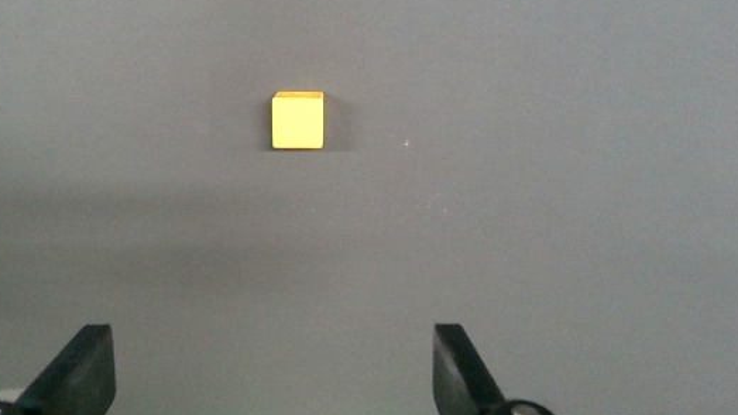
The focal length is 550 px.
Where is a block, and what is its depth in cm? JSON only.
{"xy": [299, 119], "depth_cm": 53.7}
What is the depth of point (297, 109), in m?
0.54
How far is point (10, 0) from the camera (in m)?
0.57
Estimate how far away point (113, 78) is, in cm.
58.5
